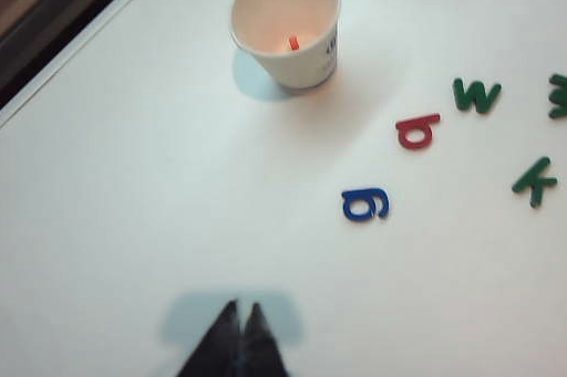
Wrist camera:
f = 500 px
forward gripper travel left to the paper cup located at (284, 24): 303 mm.
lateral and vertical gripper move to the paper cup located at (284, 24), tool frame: Right 1 mm / down 40 mm.
